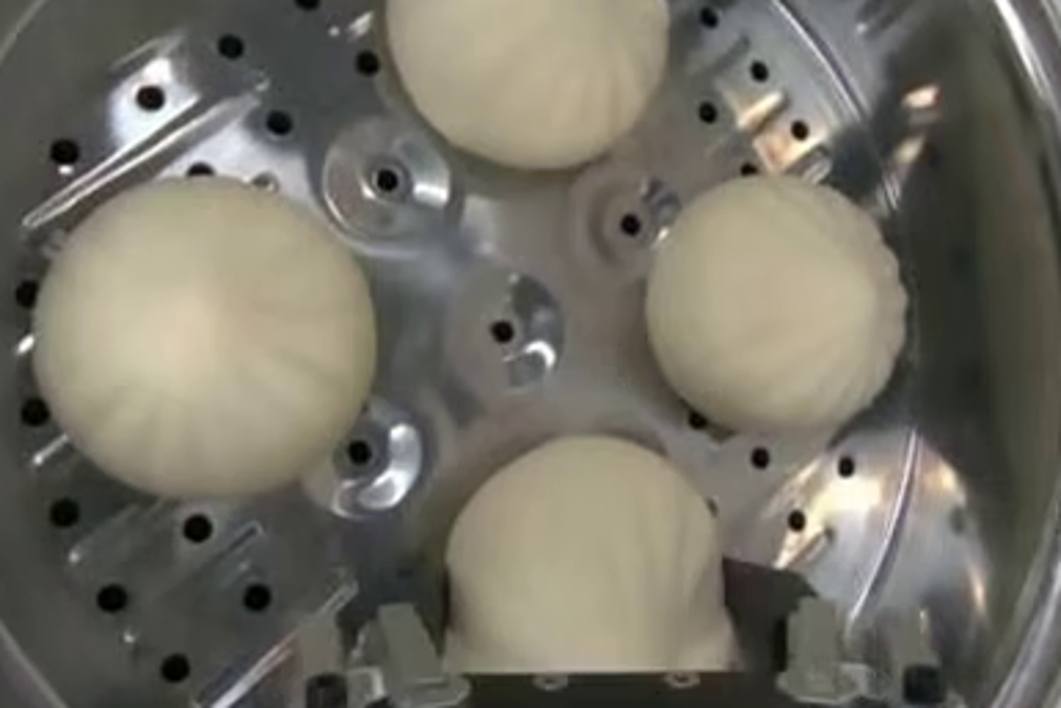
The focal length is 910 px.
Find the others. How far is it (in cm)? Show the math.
Position in the image: (205, 334)
Edge pixels: (34, 337), (376, 337)
Apparent size = 376 − 34 = 342 px
Actual size ≈ 7.3 cm
Depth = focal length × actual size ÷ apparent size = 910 × 7.3 ÷ 342 = 19.4 cm
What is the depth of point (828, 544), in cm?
27.8
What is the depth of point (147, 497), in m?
0.223
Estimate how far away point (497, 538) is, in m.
0.240
